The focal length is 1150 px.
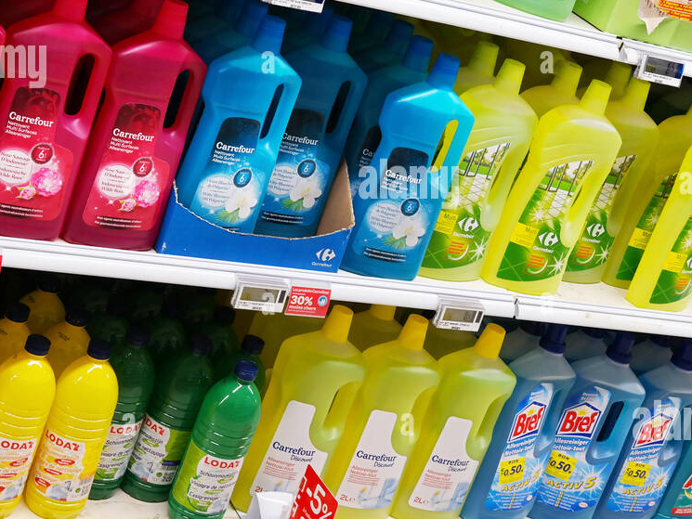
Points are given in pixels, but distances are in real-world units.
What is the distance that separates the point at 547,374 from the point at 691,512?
615 mm

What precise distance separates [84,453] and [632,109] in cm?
128

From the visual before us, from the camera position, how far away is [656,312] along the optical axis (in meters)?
2.44

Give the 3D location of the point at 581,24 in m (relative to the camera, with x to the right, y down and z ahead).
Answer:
(0.45, -0.45, 2.18)

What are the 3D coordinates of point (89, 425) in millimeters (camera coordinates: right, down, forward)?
(-459, 298, 2104)

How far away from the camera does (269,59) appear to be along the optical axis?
6.25ft

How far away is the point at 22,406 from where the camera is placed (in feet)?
6.71

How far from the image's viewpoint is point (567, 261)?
8.02 ft

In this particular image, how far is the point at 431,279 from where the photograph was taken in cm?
226

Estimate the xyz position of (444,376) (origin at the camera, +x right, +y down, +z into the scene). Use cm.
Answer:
(20, 24, 238)

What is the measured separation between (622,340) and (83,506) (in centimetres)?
119

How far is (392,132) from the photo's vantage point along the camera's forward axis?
6.79ft

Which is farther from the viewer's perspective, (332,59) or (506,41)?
(506,41)

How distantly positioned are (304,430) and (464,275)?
442 millimetres

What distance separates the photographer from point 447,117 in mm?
2065

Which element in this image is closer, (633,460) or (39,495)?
(39,495)

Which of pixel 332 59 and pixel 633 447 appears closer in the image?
pixel 332 59

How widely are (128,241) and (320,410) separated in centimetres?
55

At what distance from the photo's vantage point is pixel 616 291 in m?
2.50

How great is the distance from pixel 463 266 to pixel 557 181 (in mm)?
250

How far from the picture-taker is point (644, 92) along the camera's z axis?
2332 mm
